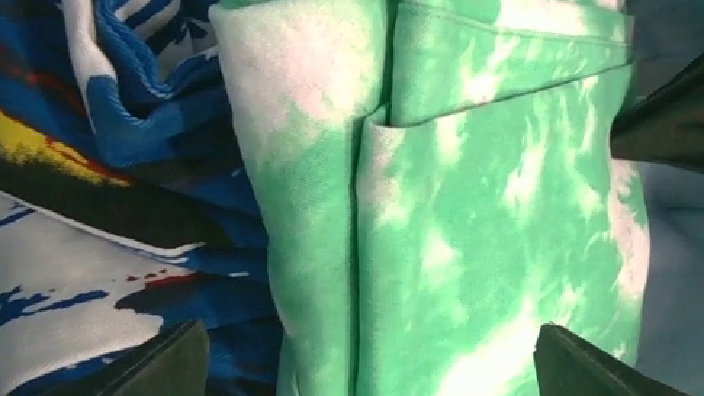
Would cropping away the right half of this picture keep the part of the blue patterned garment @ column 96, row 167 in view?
yes
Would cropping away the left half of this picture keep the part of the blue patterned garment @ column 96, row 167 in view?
no
